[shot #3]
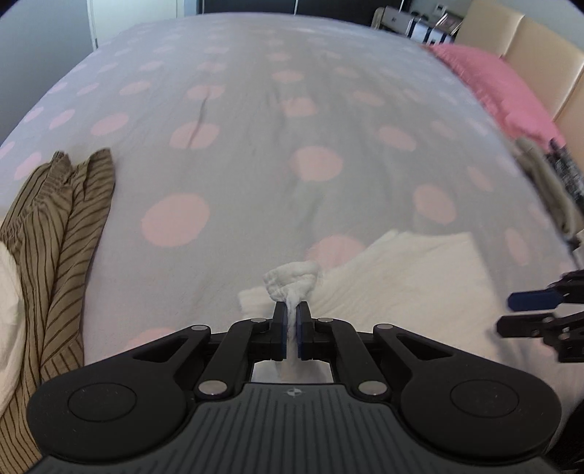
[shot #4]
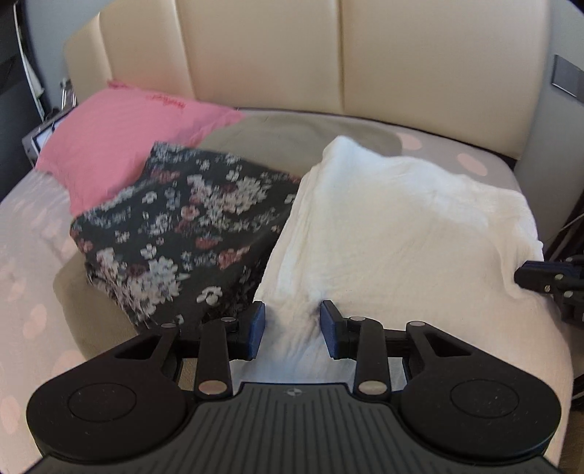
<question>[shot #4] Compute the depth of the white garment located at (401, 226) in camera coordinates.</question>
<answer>180 millimeters.</answer>
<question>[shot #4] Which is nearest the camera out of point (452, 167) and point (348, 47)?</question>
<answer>Point (452, 167).</answer>
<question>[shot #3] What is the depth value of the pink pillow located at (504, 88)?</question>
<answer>680 millimeters.</answer>
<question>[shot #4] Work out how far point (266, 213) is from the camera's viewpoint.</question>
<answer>216 millimeters.</answer>
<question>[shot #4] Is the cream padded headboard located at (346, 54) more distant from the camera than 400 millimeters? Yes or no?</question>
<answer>Yes.</answer>
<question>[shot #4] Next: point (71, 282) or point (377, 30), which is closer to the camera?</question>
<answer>Point (71, 282).</answer>
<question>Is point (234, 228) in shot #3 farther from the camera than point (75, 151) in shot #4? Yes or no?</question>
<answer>No.</answer>
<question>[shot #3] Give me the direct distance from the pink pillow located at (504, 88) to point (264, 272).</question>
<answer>1123 millimeters.</answer>
